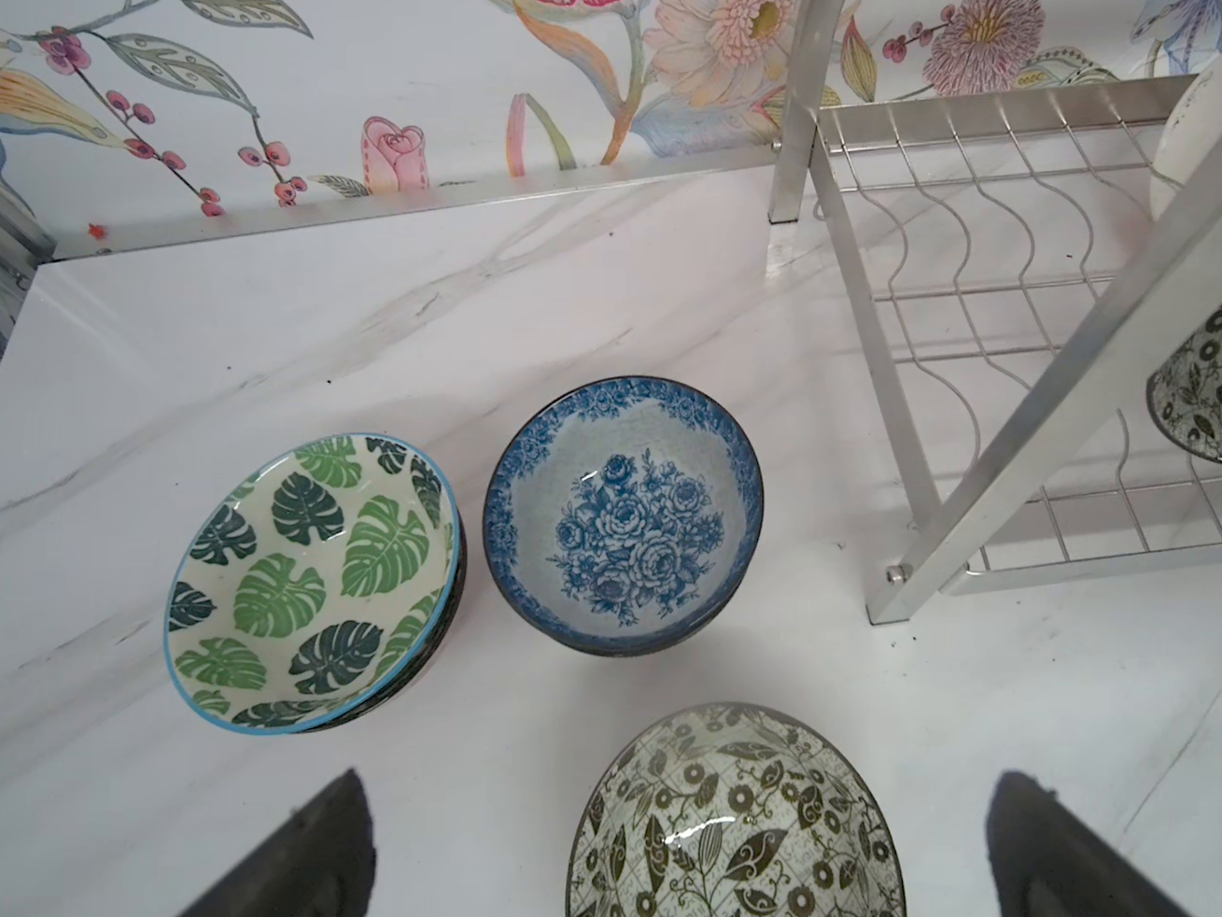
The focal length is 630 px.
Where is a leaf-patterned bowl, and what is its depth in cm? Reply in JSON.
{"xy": [737, 915], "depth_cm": 23.9}
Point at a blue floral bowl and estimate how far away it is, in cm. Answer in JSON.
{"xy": [625, 499], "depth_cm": 30.8}
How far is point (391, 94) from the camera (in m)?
0.421
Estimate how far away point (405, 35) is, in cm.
39.7
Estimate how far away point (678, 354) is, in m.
0.383
